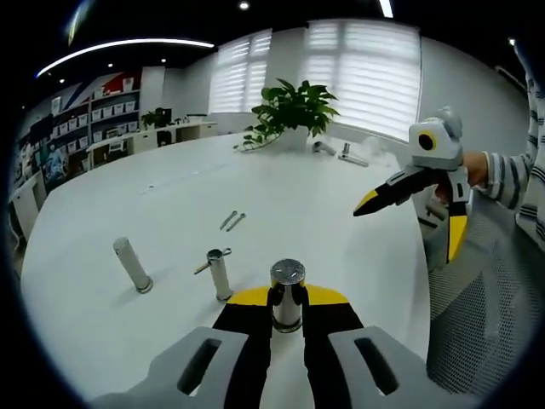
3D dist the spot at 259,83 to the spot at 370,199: 332.5 centimeters
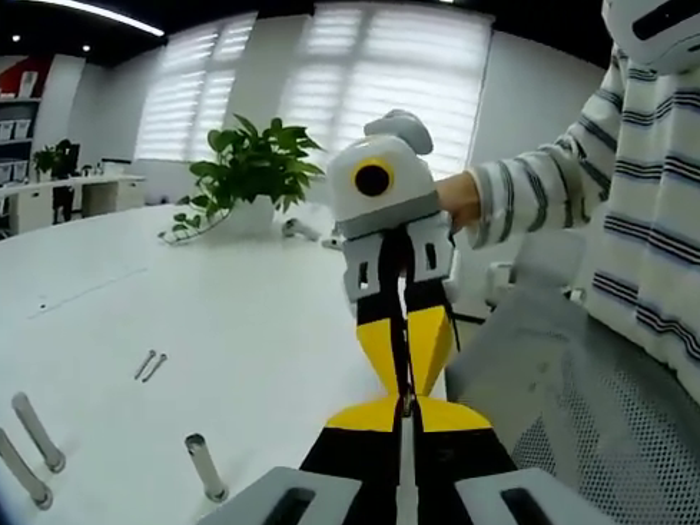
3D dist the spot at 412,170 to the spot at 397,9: 298.7 centimeters
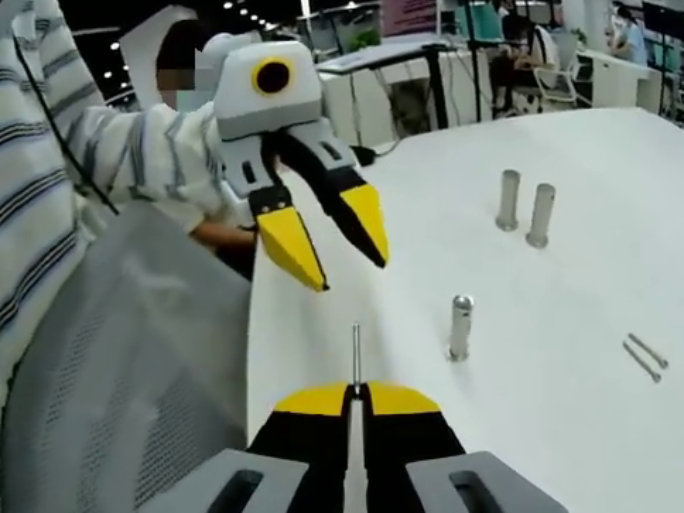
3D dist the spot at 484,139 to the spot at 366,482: 53.9 centimeters
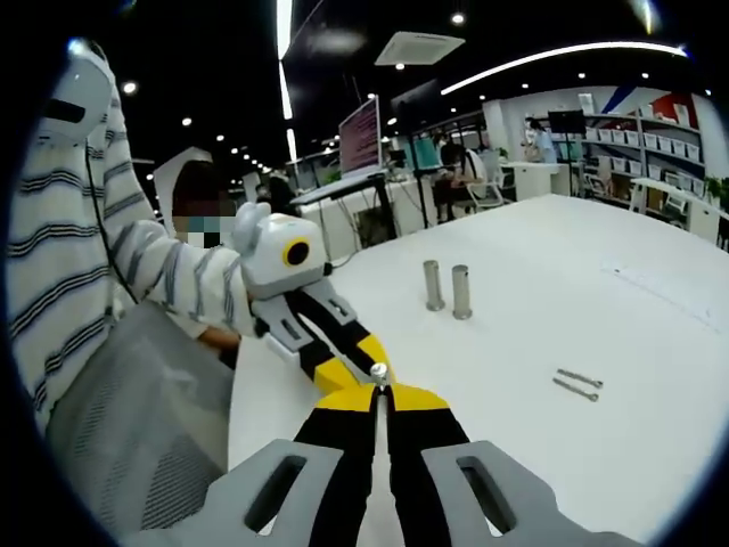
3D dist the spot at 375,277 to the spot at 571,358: 34.6 centimeters
